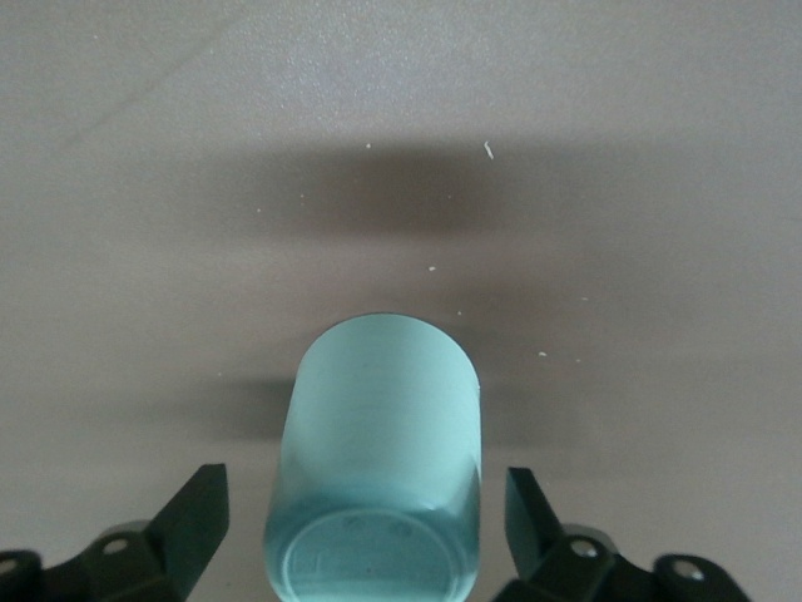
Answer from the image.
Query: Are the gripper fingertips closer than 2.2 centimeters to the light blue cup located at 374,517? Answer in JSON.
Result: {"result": false}
